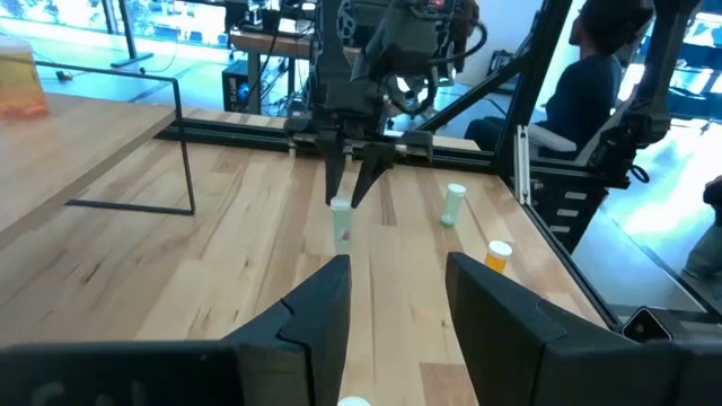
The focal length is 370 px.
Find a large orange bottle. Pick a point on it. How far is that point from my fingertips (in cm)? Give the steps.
Where the fingertips would meet: at (398, 270), depth ≈ 11.0 cm
Large orange bottle: at (24, 106), depth ≈ 34.3 cm
Ahead = object depth − fingertip depth = 34.3 − 11.0 = 23.3 cm
Right of the fingertips ≈ -33.3 cm
Down from the fingertips ≈ -11.4 cm
Distance = √(ahead² + right² + down²) = √(23.3² + (-33.3)² + (-11.4)²) = 42.2 cm
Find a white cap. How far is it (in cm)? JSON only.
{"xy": [502, 249], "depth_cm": 42.1}
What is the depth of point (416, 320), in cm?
39.1
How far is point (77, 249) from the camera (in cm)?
41.1
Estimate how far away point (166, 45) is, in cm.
388.8
